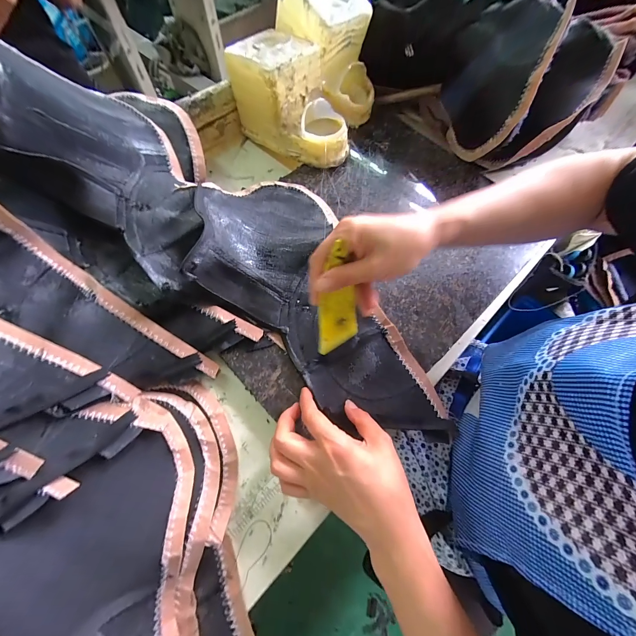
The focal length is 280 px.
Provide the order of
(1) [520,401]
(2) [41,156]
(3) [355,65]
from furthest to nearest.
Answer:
(3) [355,65]
(2) [41,156]
(1) [520,401]

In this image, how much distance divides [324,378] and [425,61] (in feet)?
1.776

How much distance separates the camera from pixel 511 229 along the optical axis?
0.295 m

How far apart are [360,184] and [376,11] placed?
0.245 m

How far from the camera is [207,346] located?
33.7cm

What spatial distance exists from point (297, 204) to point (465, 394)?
1.198 ft

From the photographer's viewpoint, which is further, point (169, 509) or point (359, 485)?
point (169, 509)

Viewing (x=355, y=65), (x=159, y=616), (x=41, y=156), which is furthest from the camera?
(x=355, y=65)

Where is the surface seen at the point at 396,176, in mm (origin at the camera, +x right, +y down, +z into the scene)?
(127, -229, 460)

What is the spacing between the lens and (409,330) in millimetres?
362

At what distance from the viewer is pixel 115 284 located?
32.9cm

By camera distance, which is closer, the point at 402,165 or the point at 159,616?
the point at 159,616

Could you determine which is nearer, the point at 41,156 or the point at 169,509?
the point at 169,509

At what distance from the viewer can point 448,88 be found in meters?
0.458

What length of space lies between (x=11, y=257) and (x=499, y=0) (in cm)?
68.1

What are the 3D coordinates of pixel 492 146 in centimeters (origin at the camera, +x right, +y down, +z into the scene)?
(25.8, -25.2, 41.9)

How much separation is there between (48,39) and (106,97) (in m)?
0.490

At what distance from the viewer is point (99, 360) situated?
311 mm

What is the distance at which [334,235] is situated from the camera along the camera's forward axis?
271 mm

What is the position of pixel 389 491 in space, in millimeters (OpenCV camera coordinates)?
(58, 141, 231)

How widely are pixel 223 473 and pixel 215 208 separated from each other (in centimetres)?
31.3

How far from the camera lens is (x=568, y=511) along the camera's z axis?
0.563 feet

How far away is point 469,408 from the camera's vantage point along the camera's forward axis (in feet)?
1.148
